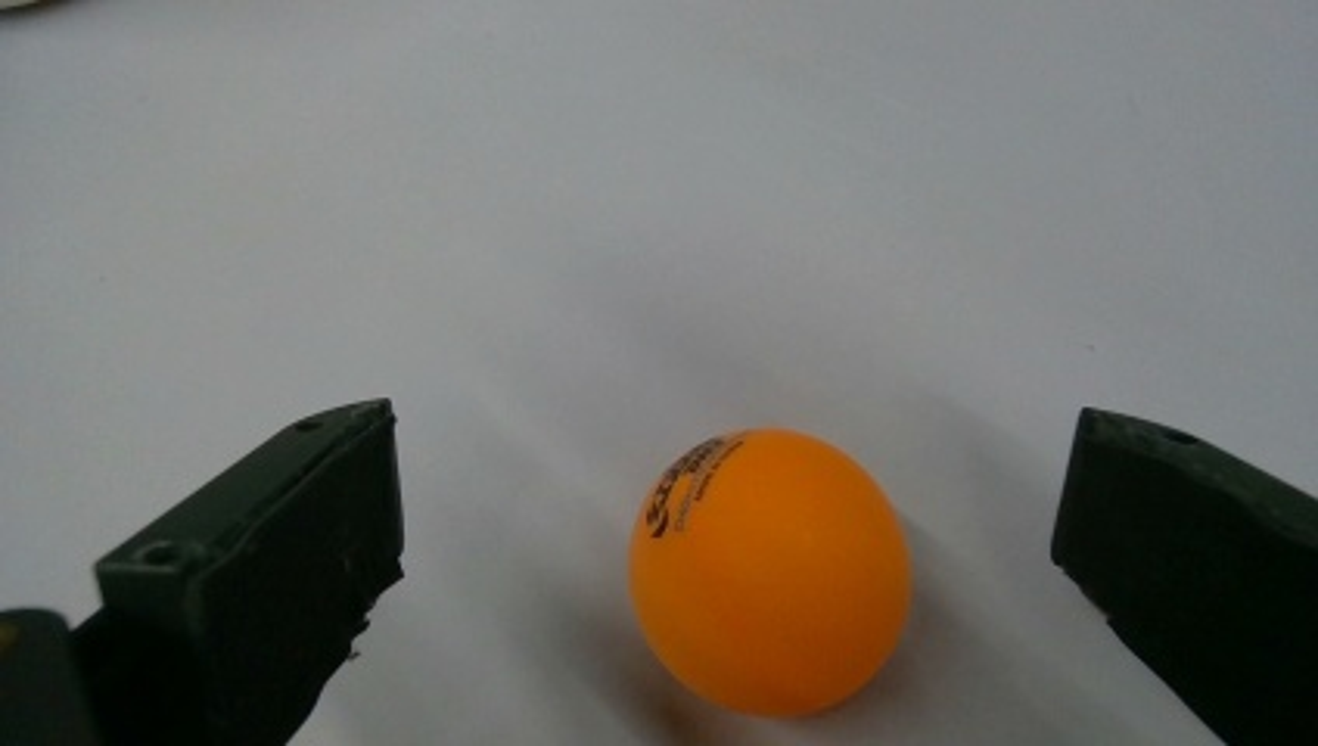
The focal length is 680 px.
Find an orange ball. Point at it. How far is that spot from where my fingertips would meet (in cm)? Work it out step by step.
Where the fingertips would meet: at (711, 412), depth ≈ 11.2 cm
Orange ball: at (769, 567), depth ≈ 8.5 cm
Ahead = object depth − fingertip depth = 8.5 − 11.2 = -2.7 cm
Right of the fingertips ≈ 0.5 cm
Down from the fingertips ≈ 1.8 cm
Distance = √(ahead² + right² + down²) = √((-2.7)² + 0.5² + 1.8²) = 3.3 cm
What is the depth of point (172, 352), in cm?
15.1
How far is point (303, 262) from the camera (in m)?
0.16
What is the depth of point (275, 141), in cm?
19.0
